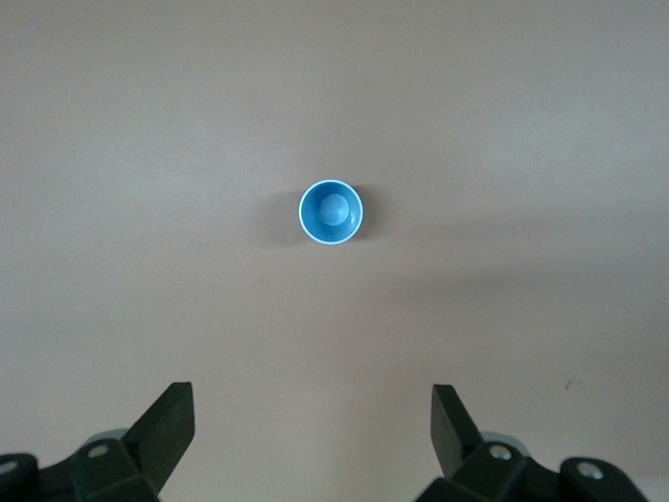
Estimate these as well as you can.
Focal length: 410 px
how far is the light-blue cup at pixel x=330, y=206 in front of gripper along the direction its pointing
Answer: Approximately 0.433 meters.
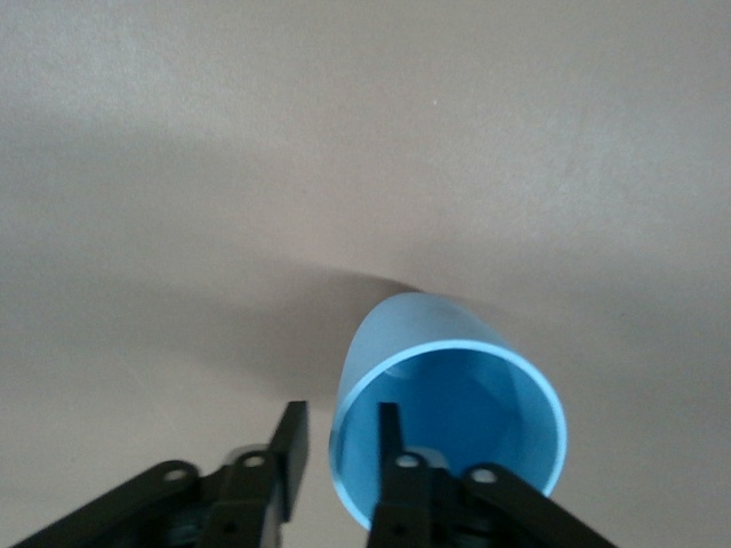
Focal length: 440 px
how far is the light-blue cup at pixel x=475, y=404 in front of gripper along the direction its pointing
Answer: Approximately 0.030 meters.
